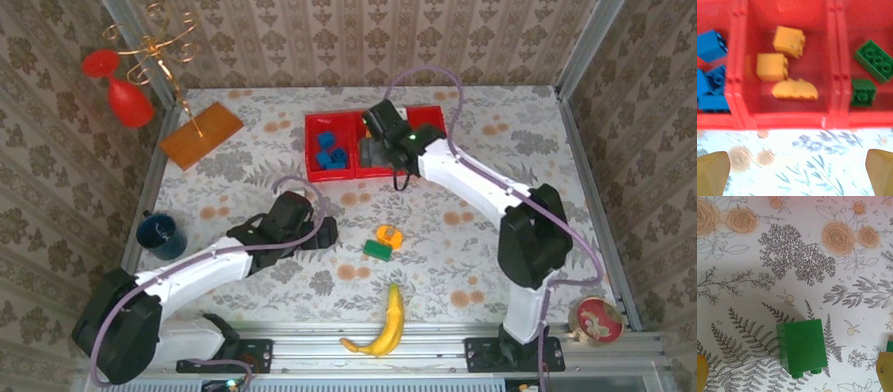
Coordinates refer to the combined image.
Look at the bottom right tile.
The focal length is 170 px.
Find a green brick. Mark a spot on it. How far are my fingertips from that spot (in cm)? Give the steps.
Where the fingertips would meet: pixel (791, 362), depth: about 9.4 cm
Green brick: pixel (802, 347), depth: about 13.0 cm
Forward = object depth - fingertip depth = 13.0 - 9.4 = 3.6 cm
Right of the fingertips: about 0.9 cm
Down from the fingertips: about 0.2 cm
Total distance = sqrt(forward^2 + right^2 + down^2) = sqrt(3.6^2 + 0.9^2 + 0.2^2) = 3.7 cm
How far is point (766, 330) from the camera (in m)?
0.157
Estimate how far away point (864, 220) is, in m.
0.206
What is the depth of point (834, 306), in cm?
17.8
